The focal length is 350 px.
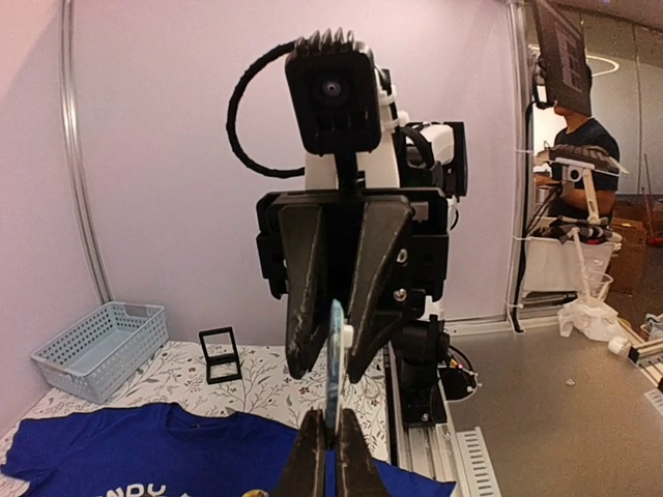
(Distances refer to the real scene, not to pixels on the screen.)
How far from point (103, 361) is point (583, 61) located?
117.5 cm

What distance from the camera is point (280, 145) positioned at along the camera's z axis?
2.215 feet

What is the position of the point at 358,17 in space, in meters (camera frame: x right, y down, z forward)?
(0.059, -0.439, 0.587)

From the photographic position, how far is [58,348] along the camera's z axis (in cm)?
62.6

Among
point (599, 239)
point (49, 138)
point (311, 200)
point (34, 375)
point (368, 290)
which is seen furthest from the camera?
point (599, 239)

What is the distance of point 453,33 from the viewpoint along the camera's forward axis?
578 millimetres

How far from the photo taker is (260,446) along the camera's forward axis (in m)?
0.461

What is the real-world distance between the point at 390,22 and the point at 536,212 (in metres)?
0.484

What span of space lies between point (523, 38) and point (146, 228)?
0.927 m

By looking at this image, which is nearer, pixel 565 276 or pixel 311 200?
pixel 311 200

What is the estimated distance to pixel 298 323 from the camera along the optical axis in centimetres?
12.4

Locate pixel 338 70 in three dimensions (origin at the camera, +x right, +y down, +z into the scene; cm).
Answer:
(0.4, -6.7, 12.6)

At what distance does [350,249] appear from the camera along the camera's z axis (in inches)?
6.86

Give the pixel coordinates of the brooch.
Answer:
(334, 357)

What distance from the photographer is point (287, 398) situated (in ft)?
1.887

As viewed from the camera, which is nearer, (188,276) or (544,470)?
(544,470)

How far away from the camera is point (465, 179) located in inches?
20.29

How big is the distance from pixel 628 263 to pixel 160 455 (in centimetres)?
302.4
